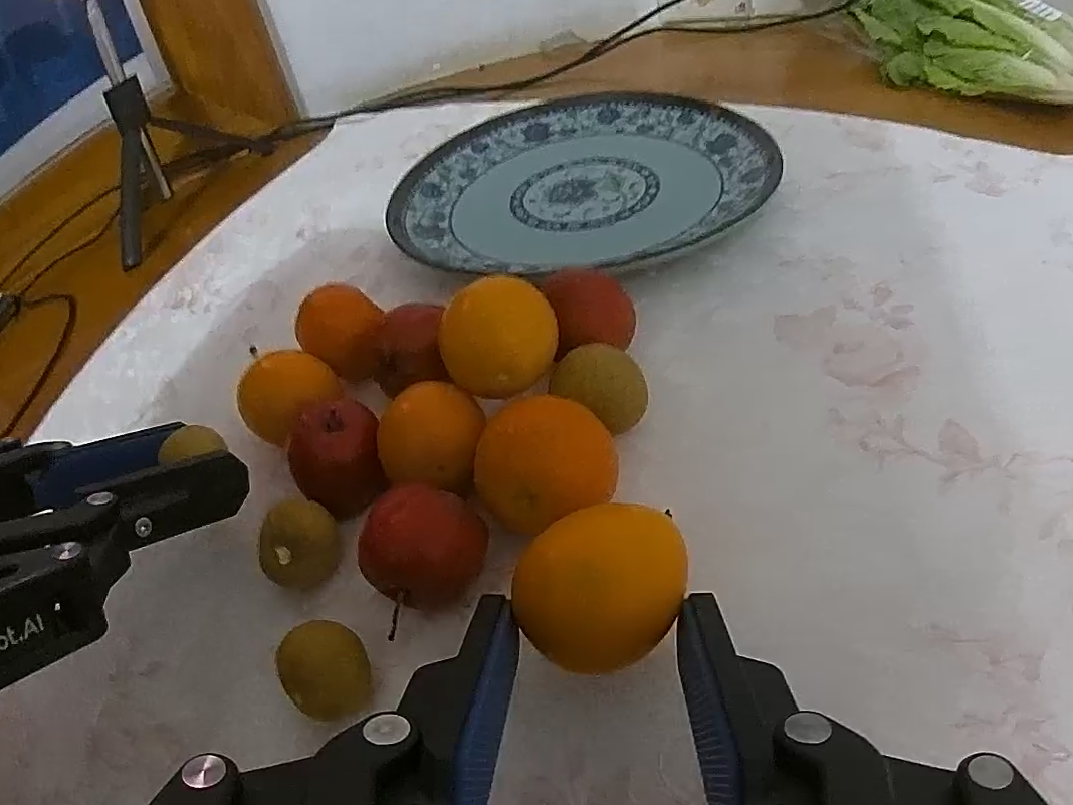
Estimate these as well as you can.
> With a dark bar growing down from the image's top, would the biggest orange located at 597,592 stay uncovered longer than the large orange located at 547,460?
Yes
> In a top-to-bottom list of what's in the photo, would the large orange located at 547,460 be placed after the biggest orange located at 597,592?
No
